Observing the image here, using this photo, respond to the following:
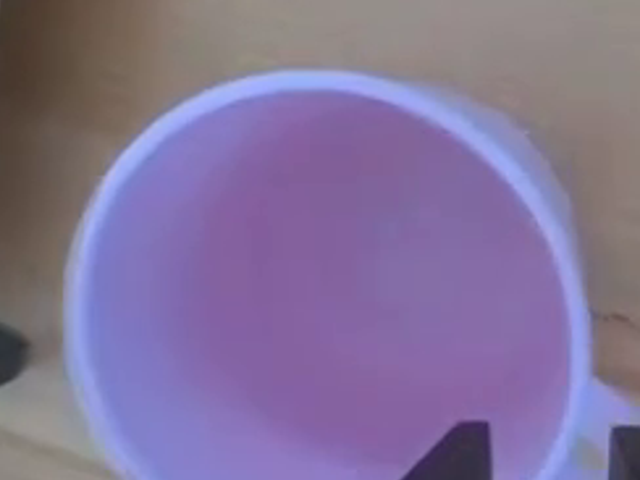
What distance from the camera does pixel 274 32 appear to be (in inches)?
8.66

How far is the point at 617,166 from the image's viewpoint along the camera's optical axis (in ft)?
0.656

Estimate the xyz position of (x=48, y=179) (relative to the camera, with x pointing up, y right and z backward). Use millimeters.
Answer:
(15, -70, -245)

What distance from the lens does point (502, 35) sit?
203 mm

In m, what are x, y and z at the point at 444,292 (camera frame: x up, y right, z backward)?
(-0.013, 0.031, -0.211)

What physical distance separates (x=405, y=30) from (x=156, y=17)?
63 millimetres

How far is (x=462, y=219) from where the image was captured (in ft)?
0.677

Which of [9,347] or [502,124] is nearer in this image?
[502,124]

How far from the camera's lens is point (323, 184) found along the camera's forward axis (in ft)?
0.689

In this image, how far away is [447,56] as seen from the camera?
20.8 centimetres

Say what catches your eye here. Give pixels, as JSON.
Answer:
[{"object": "handle", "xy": [588, 476]}]

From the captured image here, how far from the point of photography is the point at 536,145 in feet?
0.671

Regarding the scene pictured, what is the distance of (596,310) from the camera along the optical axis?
20.7 cm

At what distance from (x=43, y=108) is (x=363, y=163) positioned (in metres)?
0.089

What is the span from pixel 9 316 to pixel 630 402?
0.567 feet

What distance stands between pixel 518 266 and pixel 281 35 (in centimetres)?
8.1
